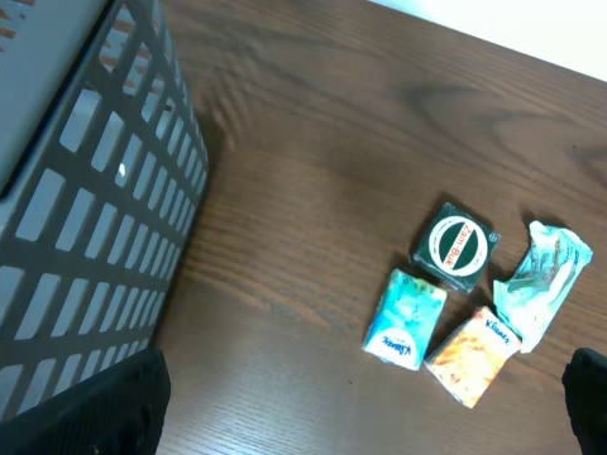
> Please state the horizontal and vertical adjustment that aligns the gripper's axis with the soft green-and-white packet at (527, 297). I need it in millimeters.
145 to the right / 143 down
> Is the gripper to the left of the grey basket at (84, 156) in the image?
No
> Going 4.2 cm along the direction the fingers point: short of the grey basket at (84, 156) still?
Yes
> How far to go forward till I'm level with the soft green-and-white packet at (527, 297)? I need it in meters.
0.228
